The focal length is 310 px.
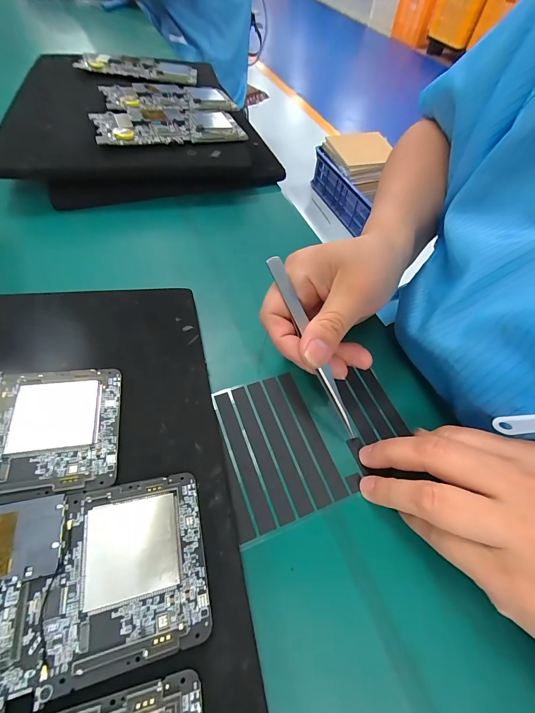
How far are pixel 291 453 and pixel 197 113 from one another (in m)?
0.39

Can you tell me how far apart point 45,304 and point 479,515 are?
11.09 inches

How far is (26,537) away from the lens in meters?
0.14

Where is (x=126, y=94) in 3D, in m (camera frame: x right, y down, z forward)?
(-0.161, -0.300, 0.351)

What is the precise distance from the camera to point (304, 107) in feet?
6.97

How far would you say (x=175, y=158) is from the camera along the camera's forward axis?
30.6 centimetres

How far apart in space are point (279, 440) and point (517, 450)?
12.7cm

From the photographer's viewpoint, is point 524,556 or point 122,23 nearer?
point 524,556

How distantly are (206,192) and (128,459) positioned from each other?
0.937 ft

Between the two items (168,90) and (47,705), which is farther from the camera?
(168,90)

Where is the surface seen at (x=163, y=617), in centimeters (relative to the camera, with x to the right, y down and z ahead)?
(-4.6, 11.5, 13.5)

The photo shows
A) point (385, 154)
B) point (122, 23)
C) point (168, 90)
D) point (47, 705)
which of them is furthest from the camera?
point (385, 154)

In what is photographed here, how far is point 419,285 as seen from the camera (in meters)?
0.26

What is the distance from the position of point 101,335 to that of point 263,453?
137 millimetres

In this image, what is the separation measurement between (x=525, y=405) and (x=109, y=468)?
0.21 metres

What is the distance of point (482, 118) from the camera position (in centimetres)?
21.2

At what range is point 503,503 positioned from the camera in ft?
0.43

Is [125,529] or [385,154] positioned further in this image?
[385,154]

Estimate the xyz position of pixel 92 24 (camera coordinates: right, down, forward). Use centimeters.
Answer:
(-34.5, -65.8, 60.6)

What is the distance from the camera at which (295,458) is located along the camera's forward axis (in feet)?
0.66

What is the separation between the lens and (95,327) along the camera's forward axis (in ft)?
0.70

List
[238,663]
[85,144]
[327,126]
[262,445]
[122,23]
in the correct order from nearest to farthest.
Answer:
[238,663], [262,445], [85,144], [122,23], [327,126]

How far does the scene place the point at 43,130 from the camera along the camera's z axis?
1.013 feet
